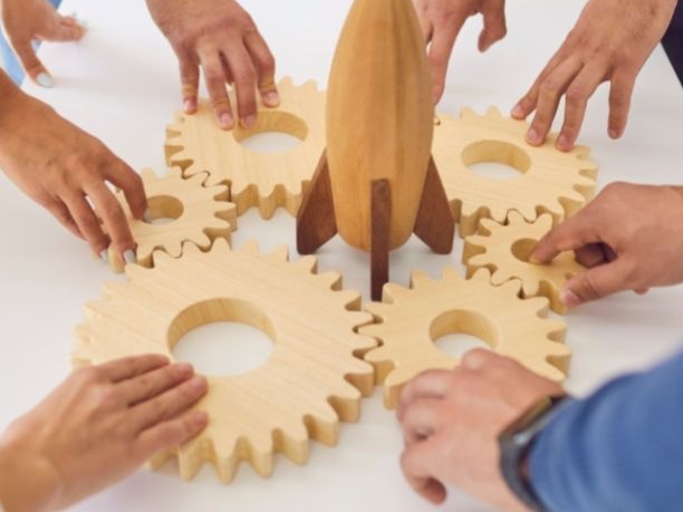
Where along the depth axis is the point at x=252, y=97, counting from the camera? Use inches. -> Estimated at 49.8 in.
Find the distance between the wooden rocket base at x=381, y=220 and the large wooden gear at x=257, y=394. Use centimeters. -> About 16.4 cm, straight-line.
